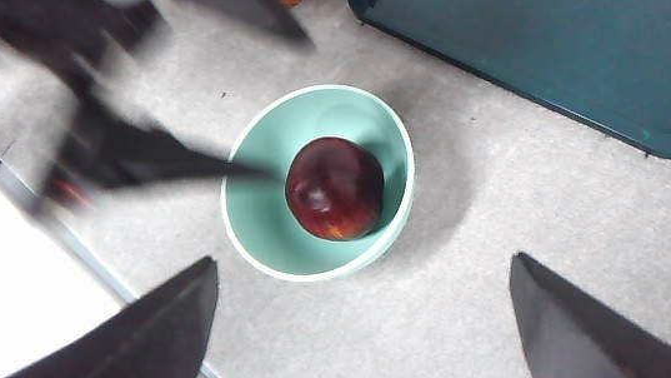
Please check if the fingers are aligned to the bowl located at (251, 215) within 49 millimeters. No.
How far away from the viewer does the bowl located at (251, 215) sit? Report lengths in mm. 335 millimeters.
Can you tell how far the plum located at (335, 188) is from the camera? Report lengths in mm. 306 millimeters.
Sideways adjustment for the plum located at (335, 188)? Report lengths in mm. Left by 16 millimeters.
